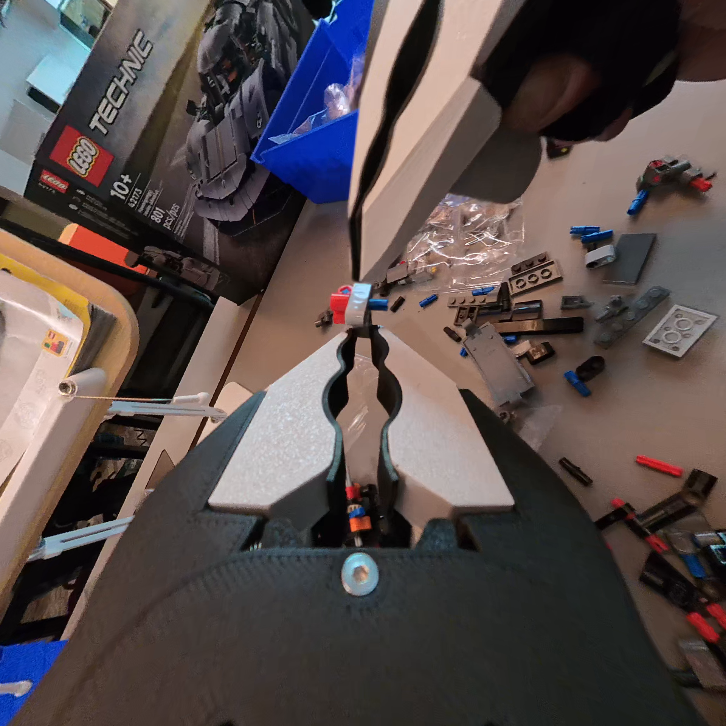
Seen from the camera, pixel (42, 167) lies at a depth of 30.1 cm.
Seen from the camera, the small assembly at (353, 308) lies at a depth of 12.3 cm.
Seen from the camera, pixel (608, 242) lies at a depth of 19.1 cm.
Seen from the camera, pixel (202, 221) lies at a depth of 40.3 cm.
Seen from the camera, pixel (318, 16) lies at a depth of 216.9 cm.
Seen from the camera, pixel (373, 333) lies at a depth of 12.7 cm.
